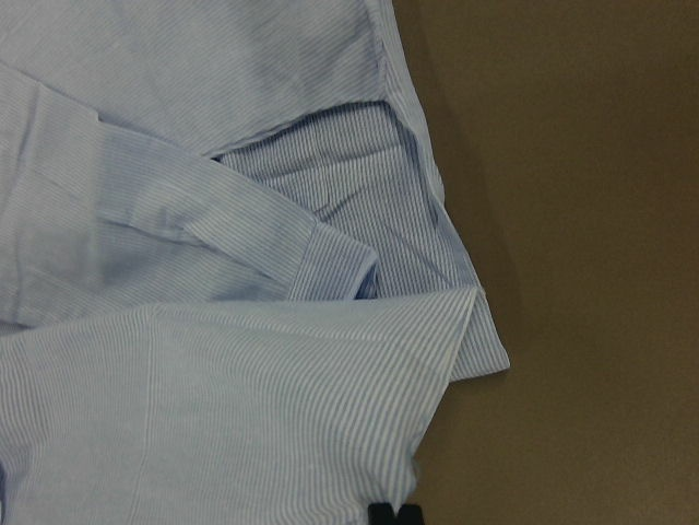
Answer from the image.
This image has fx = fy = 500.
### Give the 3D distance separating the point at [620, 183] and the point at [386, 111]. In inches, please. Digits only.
5.1

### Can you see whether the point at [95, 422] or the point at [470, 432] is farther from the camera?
point at [470, 432]

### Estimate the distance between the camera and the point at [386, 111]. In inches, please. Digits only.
11.1

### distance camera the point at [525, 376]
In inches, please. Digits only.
11.4

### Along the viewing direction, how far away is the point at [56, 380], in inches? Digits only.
10.4

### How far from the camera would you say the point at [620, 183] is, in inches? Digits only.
10.3

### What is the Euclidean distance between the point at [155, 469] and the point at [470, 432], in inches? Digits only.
7.0

